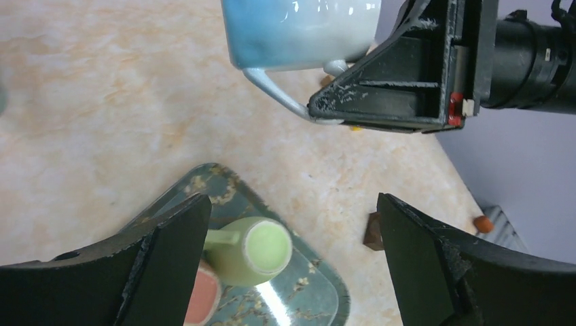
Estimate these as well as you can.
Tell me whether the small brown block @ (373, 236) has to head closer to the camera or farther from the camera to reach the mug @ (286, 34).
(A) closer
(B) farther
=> A
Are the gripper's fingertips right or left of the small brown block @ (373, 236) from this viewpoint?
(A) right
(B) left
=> B
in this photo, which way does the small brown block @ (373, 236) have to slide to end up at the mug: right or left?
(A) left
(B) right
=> A
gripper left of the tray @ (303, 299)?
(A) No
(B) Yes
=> B
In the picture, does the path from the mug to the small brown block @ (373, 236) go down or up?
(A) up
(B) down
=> B
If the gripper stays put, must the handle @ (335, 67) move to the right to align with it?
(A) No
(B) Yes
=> A
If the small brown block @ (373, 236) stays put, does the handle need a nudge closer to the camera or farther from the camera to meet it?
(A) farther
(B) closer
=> A
